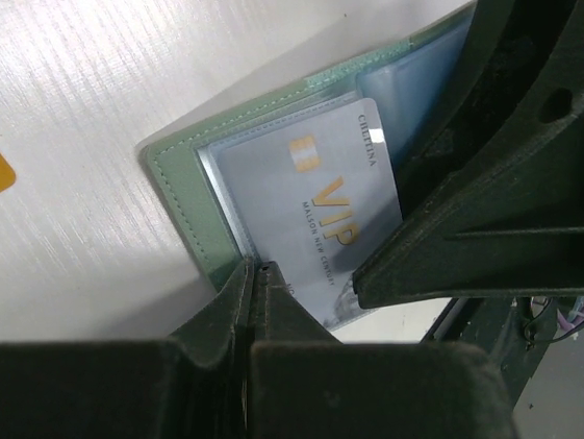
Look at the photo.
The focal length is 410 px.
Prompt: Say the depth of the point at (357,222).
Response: 14.4 centimeters.

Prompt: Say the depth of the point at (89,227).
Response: 11.6 centimeters.

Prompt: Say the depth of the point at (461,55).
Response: 14.3 centimeters.

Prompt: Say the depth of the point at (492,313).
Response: 30.6 centimeters.

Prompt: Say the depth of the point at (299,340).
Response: 7.7 centimeters.

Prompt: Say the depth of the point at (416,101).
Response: 14.4 centimeters.

